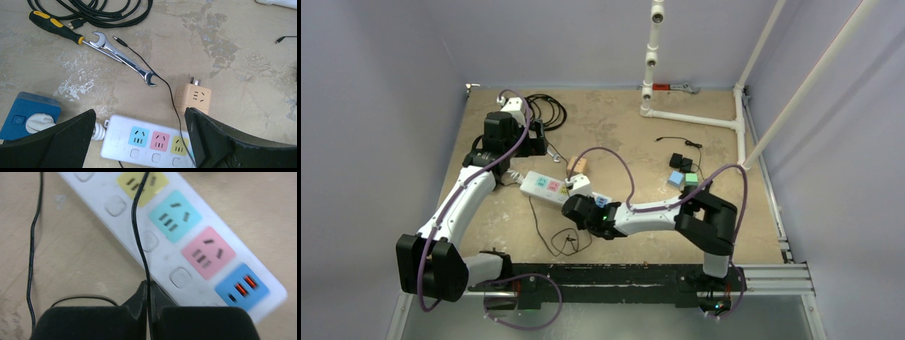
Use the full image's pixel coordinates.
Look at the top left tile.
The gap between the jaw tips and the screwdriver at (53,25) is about 0.261 m.
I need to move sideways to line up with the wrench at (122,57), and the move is 0.051 m to the left.
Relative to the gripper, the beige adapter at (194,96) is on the right.
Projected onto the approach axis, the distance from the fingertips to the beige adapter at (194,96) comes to 0.093 m.
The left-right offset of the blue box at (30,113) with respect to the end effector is 0.166 m to the left.
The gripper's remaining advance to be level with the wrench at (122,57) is 0.176 m.
